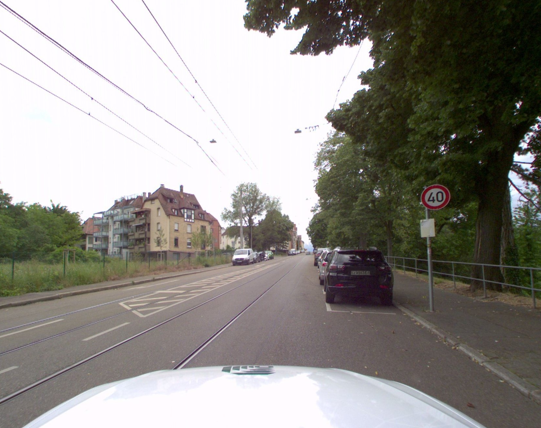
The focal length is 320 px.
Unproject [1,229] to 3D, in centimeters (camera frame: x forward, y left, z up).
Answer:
(4641, 4268, -236)

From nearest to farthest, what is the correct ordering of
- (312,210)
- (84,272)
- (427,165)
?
(427,165) → (84,272) → (312,210)

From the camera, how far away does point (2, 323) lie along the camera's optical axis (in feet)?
21.0

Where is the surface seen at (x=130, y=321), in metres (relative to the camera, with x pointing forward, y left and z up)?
(6.55, 3.11, -2.35)

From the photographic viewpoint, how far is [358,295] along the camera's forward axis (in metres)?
8.70

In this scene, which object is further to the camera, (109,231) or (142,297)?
(109,231)

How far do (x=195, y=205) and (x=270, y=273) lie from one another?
54622 millimetres

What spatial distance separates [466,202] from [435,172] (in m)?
2.28

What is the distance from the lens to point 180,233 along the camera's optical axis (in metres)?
63.7

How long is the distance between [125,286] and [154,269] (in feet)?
23.1

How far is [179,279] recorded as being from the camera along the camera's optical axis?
680 inches

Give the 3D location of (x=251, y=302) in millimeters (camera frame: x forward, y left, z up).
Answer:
(8947, 584, -2538)

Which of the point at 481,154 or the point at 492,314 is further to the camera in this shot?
the point at 481,154

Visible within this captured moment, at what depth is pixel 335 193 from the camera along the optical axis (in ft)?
86.6

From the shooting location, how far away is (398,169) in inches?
482

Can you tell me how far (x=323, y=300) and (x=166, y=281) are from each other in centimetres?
1029

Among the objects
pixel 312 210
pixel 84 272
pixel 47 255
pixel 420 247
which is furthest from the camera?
pixel 47 255

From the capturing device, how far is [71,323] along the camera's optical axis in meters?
6.43

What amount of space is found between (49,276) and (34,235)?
4689 cm

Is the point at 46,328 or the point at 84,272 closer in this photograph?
the point at 46,328

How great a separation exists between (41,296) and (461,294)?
13.8 m

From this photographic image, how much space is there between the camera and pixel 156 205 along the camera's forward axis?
210 feet

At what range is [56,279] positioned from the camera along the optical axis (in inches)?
508
